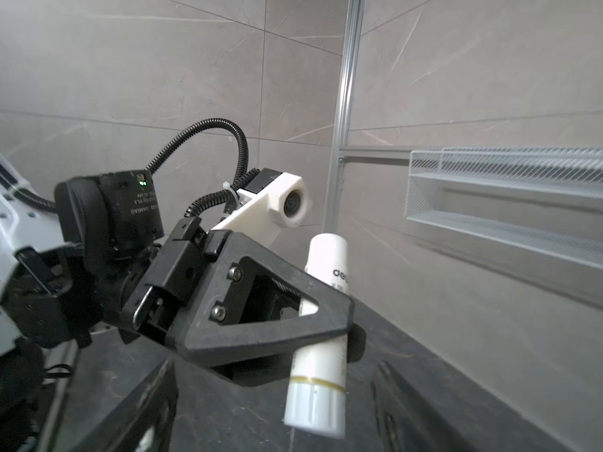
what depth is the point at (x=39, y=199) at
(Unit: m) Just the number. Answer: 0.204
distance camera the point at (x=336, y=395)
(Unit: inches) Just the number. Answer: 4.2
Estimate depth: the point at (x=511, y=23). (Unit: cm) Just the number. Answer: 50.8
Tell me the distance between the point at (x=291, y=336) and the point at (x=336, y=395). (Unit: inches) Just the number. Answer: 1.1
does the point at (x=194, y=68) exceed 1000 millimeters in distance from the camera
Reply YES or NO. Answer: NO.
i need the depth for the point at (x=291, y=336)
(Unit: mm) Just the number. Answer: 113
